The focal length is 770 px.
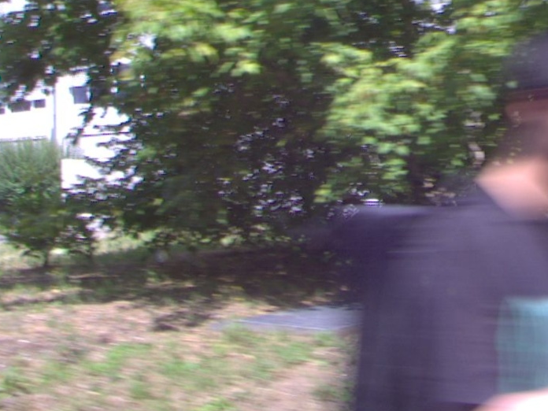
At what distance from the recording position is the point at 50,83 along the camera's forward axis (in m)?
7.67

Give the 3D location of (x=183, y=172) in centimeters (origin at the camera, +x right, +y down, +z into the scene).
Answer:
(-68, -25, 625)

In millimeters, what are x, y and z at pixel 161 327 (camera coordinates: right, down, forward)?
(-613, 668, 4539)

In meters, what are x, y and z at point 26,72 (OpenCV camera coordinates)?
(-2.08, -1.10, 7.10)

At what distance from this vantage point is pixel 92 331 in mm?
4484

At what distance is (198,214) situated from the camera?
5.41 m

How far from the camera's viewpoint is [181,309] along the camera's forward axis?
5135 mm

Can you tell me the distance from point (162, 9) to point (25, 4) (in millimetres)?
2786

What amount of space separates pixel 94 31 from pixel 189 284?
252 cm

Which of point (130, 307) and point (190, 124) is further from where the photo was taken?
point (190, 124)

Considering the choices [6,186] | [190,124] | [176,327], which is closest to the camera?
[176,327]

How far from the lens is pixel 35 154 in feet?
70.7

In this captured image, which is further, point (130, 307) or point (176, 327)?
point (130, 307)

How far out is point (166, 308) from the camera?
17.0 ft

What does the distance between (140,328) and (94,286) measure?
183 centimetres

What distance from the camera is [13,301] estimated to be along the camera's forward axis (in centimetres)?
577

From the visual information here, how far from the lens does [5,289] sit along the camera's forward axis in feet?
21.2

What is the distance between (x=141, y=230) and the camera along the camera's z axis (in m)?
7.13

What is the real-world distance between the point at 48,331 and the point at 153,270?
3152mm

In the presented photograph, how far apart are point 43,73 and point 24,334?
3436mm

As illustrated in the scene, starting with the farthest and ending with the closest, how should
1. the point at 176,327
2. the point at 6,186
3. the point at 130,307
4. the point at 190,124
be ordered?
the point at 6,186, the point at 190,124, the point at 130,307, the point at 176,327

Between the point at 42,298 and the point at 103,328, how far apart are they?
4.94 feet

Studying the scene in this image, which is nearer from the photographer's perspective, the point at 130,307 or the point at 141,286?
the point at 130,307
